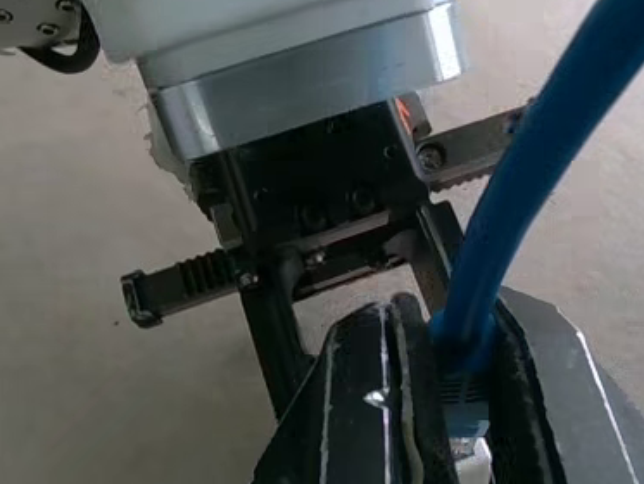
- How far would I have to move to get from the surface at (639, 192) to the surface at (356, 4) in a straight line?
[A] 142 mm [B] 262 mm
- A
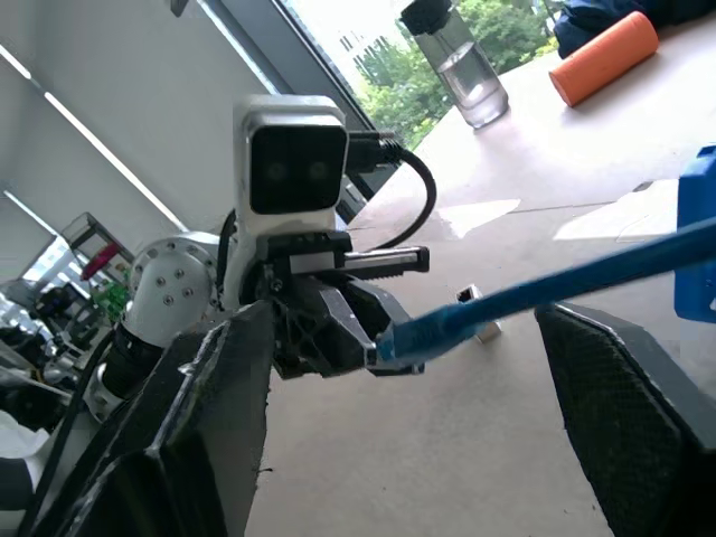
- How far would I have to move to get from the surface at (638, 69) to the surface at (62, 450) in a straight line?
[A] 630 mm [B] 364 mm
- A
